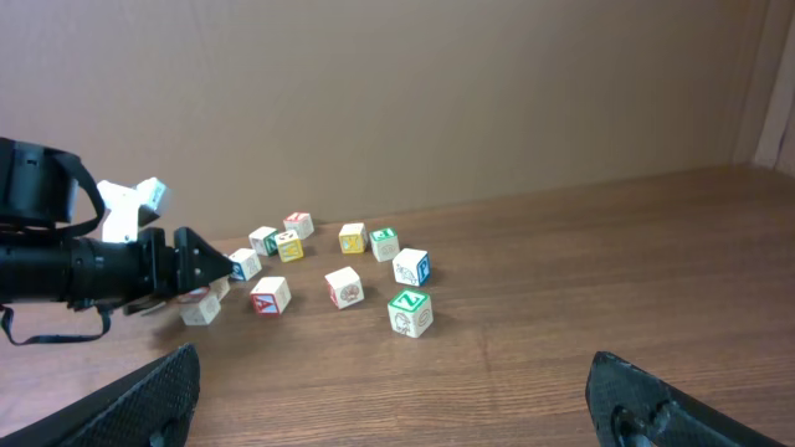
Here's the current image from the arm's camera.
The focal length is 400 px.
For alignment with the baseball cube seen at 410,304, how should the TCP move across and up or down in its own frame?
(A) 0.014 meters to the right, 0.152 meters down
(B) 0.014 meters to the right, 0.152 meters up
A
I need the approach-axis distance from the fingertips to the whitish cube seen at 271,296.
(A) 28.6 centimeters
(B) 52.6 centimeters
A
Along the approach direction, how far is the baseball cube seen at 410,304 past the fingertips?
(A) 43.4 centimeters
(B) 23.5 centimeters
B
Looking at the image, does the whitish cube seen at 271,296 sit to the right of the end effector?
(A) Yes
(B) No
B
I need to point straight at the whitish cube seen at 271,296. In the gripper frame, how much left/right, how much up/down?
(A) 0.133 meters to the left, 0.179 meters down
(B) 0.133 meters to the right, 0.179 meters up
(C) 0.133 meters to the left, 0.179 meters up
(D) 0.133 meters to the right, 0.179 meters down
A
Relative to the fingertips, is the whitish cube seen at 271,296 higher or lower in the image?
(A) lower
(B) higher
B
